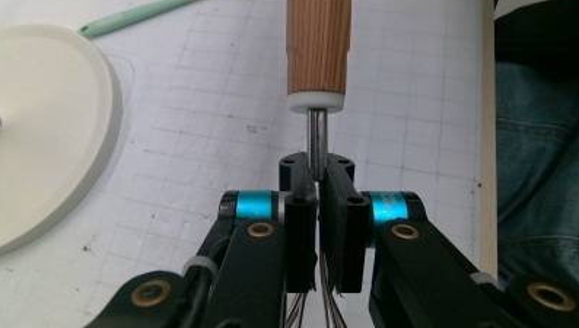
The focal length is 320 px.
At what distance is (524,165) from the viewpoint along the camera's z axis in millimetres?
291

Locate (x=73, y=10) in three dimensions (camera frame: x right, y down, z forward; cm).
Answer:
(-21.0, -14.9, 30.1)

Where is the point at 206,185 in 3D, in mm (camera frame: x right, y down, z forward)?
(-60, 16, 227)

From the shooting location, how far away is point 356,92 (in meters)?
0.242

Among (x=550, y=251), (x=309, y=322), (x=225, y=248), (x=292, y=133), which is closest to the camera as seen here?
(x=225, y=248)

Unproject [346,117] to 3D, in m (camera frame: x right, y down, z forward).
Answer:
(0.042, -0.035, 0.236)

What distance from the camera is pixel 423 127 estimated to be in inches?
8.98

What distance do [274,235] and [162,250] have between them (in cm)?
17.3

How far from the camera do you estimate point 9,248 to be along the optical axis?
0.720 ft

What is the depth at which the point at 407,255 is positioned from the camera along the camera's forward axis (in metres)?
0.063

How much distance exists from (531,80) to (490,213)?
18.0cm

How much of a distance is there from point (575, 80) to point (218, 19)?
0.331 meters

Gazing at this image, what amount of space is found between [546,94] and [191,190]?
0.329 m

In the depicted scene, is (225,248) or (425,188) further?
(425,188)

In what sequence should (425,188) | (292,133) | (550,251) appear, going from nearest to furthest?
(425,188)
(292,133)
(550,251)

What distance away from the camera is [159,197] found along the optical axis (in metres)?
0.228

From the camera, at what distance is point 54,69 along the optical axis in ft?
0.865

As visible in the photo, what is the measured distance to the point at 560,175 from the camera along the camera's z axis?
0.278 meters

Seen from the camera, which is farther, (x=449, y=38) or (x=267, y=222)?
(x=449, y=38)

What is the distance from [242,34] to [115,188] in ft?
0.534

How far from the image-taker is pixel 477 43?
0.813 feet

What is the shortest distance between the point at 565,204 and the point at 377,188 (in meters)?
0.178

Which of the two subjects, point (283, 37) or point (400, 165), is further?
point (283, 37)
